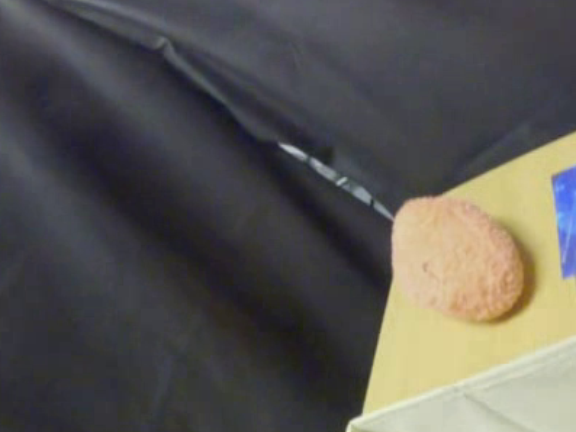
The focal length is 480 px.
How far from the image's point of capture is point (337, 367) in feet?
2.353

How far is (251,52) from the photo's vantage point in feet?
2.418

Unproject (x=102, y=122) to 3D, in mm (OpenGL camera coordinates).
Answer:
(-299, 184, -707)

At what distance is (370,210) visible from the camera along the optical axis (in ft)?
2.821

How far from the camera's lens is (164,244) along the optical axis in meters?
0.681

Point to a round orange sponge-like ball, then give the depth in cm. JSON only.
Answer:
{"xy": [454, 260], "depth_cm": 44.6}

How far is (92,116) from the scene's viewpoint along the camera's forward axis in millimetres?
699

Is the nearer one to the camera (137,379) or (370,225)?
(137,379)

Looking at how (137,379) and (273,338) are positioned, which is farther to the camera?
(273,338)

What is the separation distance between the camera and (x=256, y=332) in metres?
0.684

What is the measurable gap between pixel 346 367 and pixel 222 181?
394 millimetres

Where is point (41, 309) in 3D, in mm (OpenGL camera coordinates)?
(-327, -107, -551)

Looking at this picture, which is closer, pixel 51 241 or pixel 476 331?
pixel 476 331

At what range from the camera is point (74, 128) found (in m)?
0.677

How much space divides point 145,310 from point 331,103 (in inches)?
17.84

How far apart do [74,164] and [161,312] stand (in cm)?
28.3

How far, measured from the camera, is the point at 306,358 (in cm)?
70.5

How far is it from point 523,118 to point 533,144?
57 millimetres
